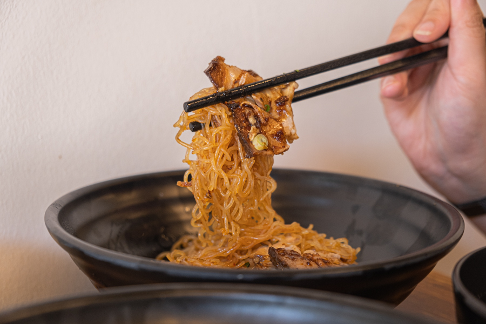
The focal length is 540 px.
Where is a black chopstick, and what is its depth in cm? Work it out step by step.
Position in the image: (362, 76)
Edge pixels: (189, 128), (446, 52)
Apparent span = sqrt((446 - 189)**2 + (128 - 52)**2) = 268 px
True span ~ 14.0 cm
Depth = focal length * true span / apparent span = 540 * 14.0 / 268 = 28.2 cm
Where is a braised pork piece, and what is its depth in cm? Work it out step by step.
Position in the image: (257, 110)
Edge pixels: (216, 57), (287, 149)
Apparent span = sqrt((287 - 216)**2 + (149 - 57)**2) = 116 px
True span ~ 5.4 cm
Depth = focal length * true span / apparent span = 540 * 5.4 / 116 = 25.1 cm
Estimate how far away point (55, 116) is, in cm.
28.3
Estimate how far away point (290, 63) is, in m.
0.377
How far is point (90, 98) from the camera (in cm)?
29.6
